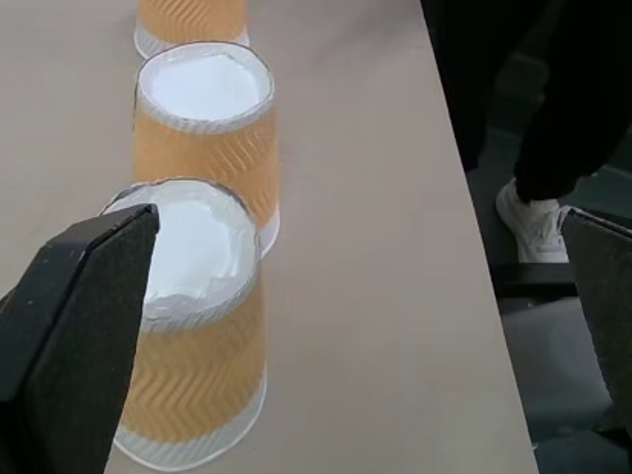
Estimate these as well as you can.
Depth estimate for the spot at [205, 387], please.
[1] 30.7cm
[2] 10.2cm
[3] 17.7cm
3

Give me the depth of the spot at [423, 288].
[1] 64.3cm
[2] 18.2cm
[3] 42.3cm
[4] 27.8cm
4

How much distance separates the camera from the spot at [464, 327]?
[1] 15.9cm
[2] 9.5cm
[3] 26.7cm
3

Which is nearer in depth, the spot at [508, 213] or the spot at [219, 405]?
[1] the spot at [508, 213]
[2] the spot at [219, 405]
2

